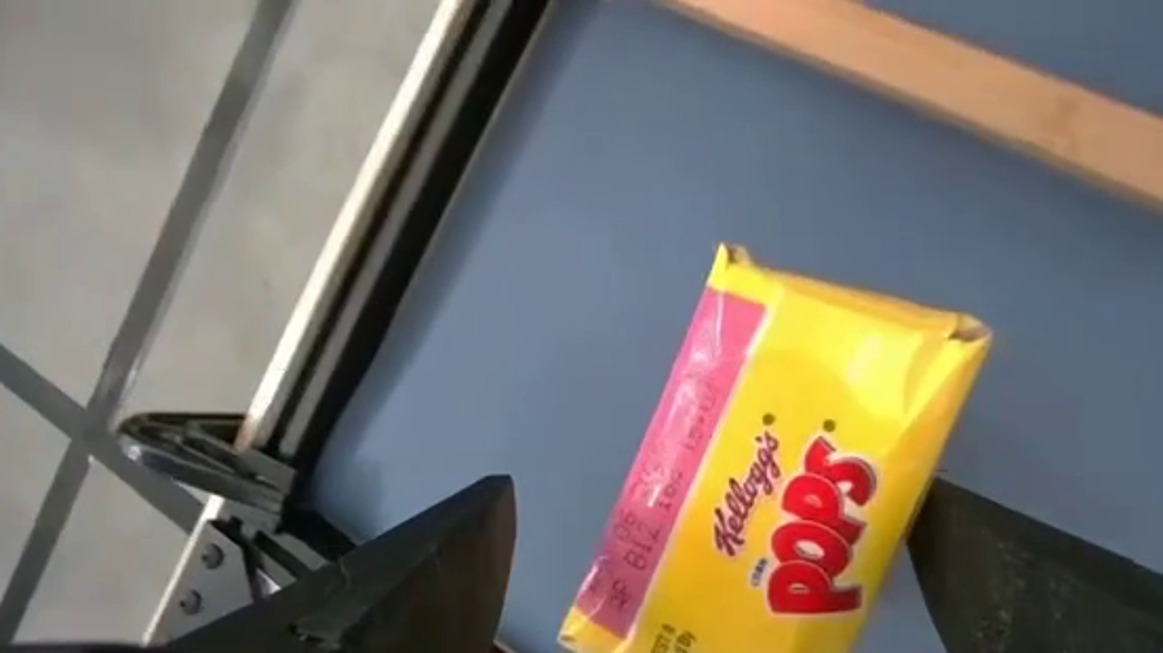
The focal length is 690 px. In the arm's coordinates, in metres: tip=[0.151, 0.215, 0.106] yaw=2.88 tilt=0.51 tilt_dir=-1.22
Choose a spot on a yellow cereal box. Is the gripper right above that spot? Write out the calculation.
Yellow cereal box: pixel (824, 369)
Going straight down, the gripper lands at: (713, 504)
Offset right in the picture ≈ 0.019 m
Offset up in the picture ≈ 0.019 m
Picture right, in the arm's axes = (cos(yaw), sin(yaw)) = (cos(2.88), sin(2.88)) = (-0.966, 0.259)
Picture up, in the arm's axes = (-sin(yaw), cos(yaw)) = (-0.259, -0.966)
Move = offset right × picture right + offset up × picture up = 0.019 × (-0.966, 0.259) + 0.019 × (-0.259, -0.966) = (-0.023, -0.013) m
Target = tip + move = (0.151, 0.215) + (-0.023, -0.013) = (0.128, 0.202) m
Length of the move = √((-0.023)² + (-0.013)²) = 0.026 m
Lined up (within 0.02 m)? 0.026 ≥ 0.02, so no
